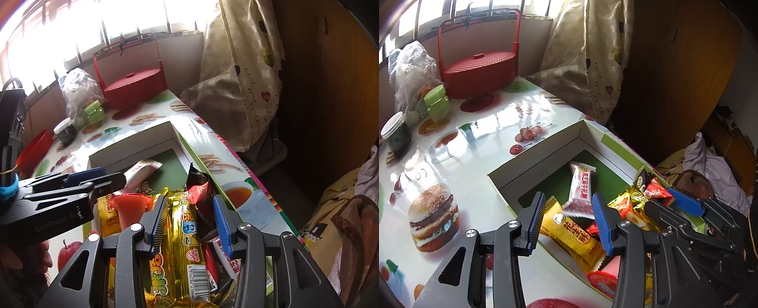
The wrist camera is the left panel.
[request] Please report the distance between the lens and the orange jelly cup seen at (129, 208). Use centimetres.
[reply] 12.4 centimetres from the camera.
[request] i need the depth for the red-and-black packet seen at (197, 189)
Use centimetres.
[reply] 12.7 centimetres, roughly.
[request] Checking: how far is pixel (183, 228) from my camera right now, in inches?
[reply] About 4.4 inches from the camera.
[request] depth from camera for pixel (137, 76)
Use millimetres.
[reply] Roughly 392 millimetres.
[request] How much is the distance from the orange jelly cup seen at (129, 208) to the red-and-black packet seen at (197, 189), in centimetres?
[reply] Approximately 6.7 centimetres.
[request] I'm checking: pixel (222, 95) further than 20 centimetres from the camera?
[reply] yes
